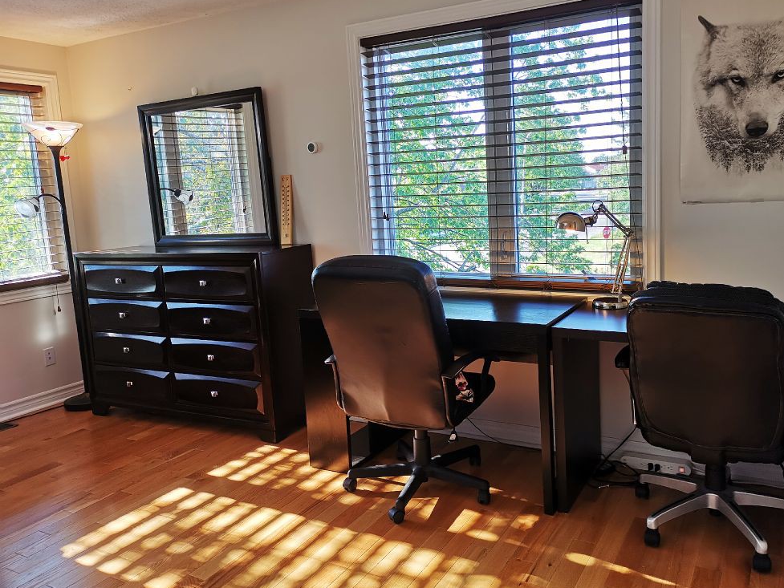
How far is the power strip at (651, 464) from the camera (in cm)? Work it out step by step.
Endpoints: (619, 460), (692, 468)
Actual size ~ 31.3 cm
Size in the image = sqrt((692 - 619)**2 + (468 - 460)**2) = 73 px
Focal length ~ 650 px
Distance from the camera = focal length * actual size / size in the image = 650 * 31.3 / 73 = 278.7 cm
